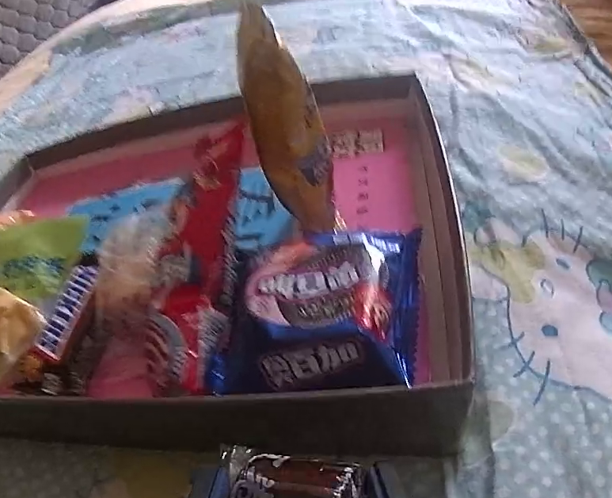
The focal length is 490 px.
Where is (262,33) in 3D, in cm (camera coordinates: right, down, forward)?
(-1.4, -7.5, 15.7)

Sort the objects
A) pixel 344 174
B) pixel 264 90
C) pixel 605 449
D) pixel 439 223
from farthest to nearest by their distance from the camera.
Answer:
pixel 344 174, pixel 439 223, pixel 264 90, pixel 605 449

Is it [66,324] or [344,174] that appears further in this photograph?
[344,174]

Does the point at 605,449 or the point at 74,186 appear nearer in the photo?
the point at 605,449

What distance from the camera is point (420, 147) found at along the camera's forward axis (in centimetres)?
26.0

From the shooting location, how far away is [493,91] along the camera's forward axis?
0.328m

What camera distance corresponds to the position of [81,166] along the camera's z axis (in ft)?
1.135

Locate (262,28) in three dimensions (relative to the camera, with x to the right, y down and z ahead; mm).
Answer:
(-14, -77, 157)

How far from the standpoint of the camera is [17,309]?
0.634 feet

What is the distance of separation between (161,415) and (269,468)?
0.152 feet

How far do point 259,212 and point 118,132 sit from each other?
15.5 cm

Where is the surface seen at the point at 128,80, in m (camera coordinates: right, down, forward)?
(-0.192, -0.195, 0.497)

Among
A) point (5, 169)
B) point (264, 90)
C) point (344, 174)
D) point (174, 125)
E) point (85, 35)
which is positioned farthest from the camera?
point (85, 35)

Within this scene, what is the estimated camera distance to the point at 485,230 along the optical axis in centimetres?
21.7

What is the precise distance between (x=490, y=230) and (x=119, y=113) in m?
0.360

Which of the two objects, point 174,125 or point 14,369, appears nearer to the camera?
point 14,369

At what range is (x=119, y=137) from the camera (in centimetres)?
33.5

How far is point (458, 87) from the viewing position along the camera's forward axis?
1.108ft

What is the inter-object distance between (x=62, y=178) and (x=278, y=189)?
8.79 inches

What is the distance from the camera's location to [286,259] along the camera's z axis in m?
0.173

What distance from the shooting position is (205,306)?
0.547 feet

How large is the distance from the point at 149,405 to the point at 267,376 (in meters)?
0.040

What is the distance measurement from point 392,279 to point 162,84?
15.13 inches
